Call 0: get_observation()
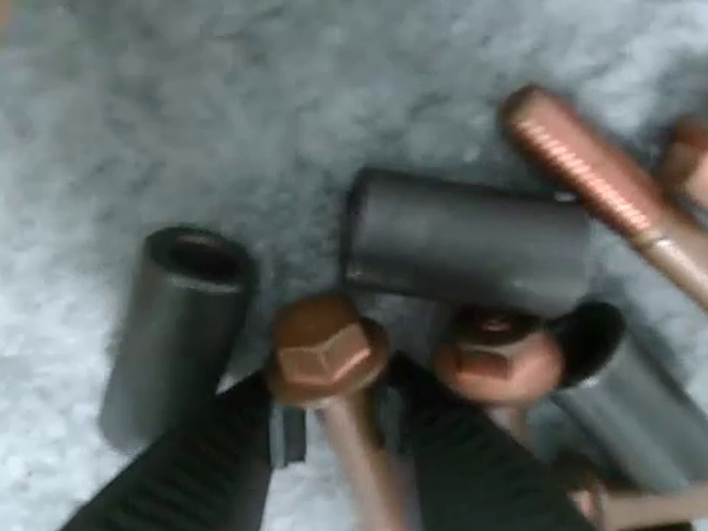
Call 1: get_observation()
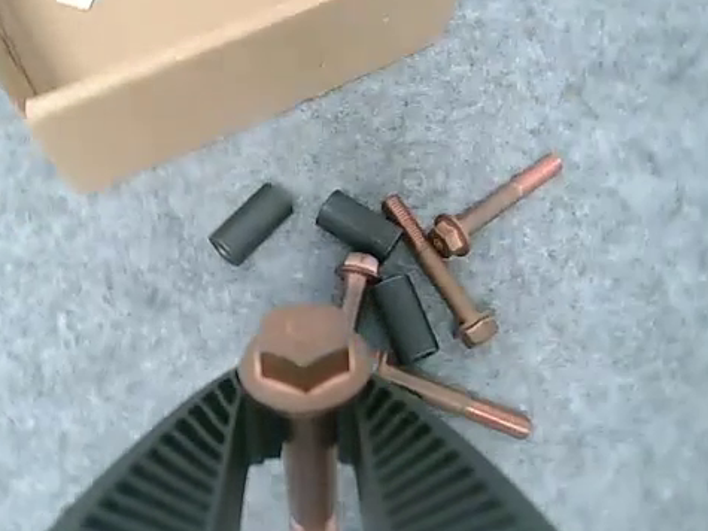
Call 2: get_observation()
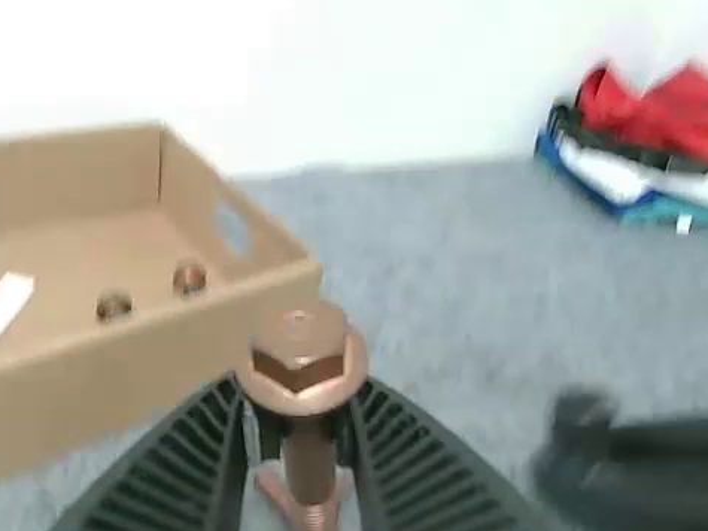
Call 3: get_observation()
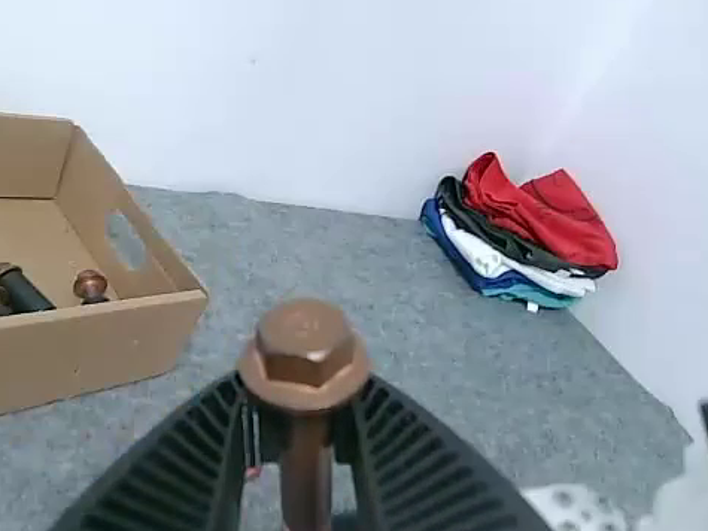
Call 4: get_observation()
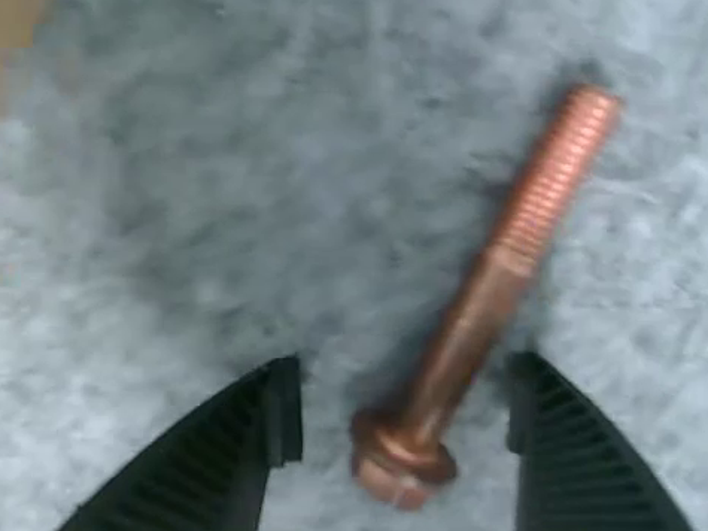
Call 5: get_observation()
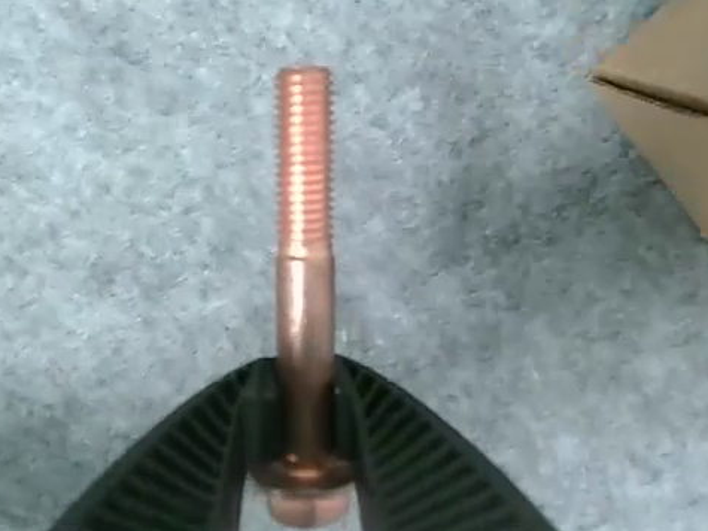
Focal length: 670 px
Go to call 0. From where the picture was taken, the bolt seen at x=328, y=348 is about 0.099 m away.
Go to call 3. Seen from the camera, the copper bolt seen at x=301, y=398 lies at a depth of 0.114 m.
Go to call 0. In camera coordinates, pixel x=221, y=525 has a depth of 0.087 m.
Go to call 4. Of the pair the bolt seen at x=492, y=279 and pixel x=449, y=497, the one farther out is pixel x=449, y=497.
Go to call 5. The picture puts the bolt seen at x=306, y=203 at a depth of 0.120 m.
